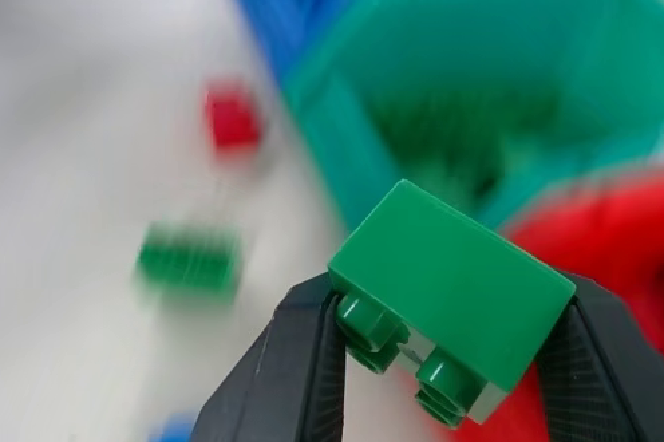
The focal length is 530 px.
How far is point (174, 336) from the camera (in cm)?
19.8
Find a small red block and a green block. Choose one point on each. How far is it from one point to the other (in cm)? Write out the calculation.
Small red block: at (229, 106), depth ~ 23.9 cm
Green block: at (441, 295), depth ~ 8.1 cm
Gap across the image ~ 11.1 cm
Depth gap = 23.9 - 8.1 = 15.8 cm
Total distance = sqrt(gap across the image**2 + depth gap**2) = sqrt(11.1**2 + 15.8**2) = 19.3 cm
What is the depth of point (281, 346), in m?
0.07
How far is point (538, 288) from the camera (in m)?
0.08
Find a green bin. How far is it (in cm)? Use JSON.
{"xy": [528, 106], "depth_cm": 26.9}
